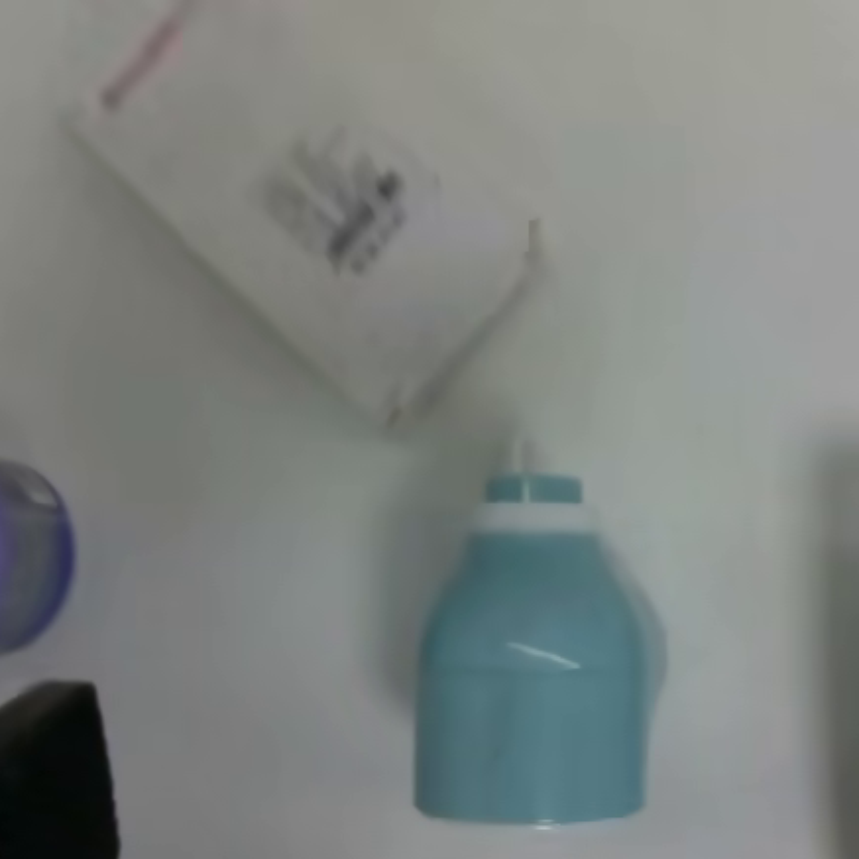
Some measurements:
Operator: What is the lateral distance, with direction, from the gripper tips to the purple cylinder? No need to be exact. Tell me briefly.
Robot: Just about 16 cm to the left.
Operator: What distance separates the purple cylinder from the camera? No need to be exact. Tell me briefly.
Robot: Roughly 33 cm from the viewpoint.
